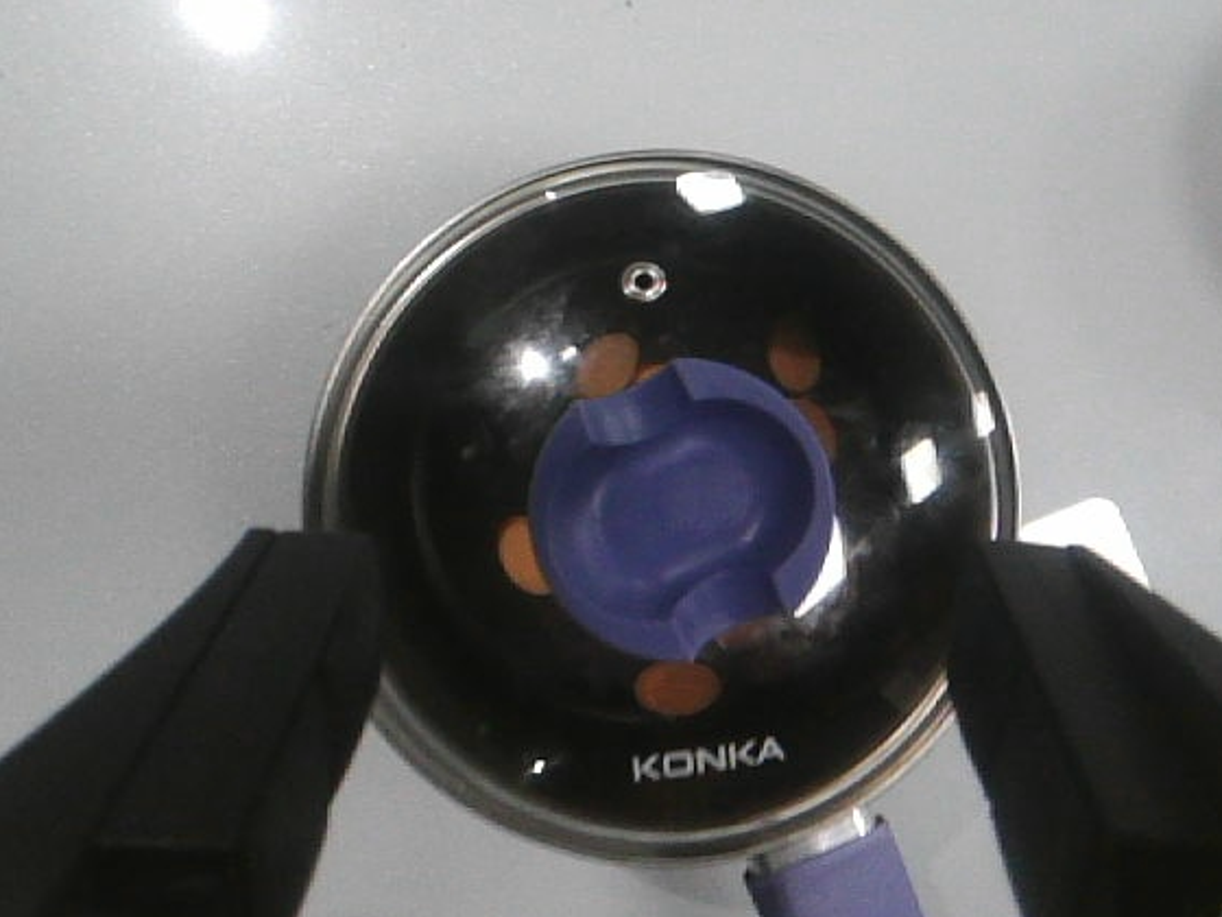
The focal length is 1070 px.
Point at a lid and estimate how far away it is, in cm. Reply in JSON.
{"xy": [655, 383], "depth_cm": 21.6}
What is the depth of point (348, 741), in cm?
9.3
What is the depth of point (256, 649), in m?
0.085
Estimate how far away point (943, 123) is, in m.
0.364
